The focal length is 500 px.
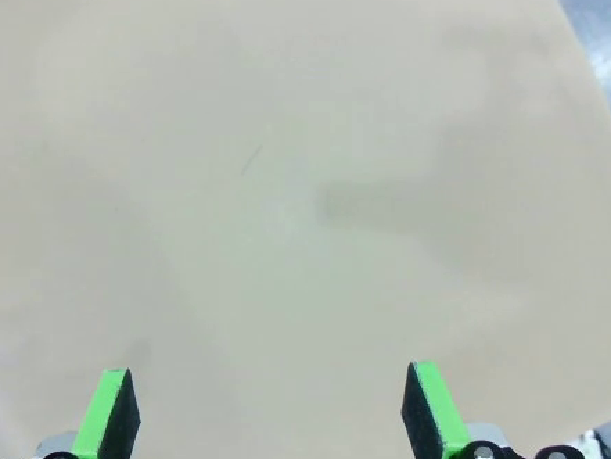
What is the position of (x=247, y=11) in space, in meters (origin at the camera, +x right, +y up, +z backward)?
(-0.041, 0.161, -0.346)

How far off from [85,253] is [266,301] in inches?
6.30

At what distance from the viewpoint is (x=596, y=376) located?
35.2 centimetres

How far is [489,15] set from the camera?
323 mm

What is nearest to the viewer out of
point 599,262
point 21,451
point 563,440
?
point 599,262

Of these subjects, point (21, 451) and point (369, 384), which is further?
point (21, 451)

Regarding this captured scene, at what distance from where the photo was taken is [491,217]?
1.135ft

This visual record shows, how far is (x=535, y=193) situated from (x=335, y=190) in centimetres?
14.7

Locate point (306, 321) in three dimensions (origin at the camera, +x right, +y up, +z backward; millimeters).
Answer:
(1, -69, -377)

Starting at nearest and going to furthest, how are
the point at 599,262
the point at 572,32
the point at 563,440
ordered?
the point at 572,32
the point at 599,262
the point at 563,440

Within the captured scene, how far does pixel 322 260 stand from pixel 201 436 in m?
0.19

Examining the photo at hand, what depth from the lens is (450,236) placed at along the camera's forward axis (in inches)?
13.86

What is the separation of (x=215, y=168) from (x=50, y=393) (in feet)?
0.91

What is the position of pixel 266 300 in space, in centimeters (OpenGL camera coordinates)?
(-2.9, -5.4, -37.8)

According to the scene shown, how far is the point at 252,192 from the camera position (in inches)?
14.42

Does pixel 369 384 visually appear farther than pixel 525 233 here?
Yes

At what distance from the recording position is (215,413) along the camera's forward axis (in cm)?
40.1

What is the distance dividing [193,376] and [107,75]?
0.26 meters

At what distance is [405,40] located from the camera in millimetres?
335

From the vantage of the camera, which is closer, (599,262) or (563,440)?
(599,262)

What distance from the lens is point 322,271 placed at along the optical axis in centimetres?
36.9

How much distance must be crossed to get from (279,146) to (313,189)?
4.0 centimetres

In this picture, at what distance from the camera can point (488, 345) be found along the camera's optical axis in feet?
1.18
